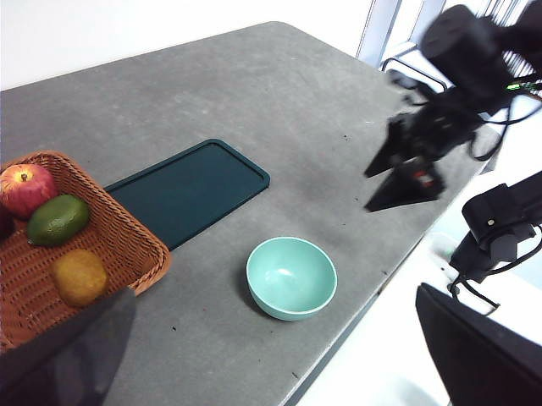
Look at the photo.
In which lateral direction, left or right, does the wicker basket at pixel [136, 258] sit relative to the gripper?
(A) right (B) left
(B) left
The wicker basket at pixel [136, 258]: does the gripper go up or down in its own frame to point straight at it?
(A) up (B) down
(B) down
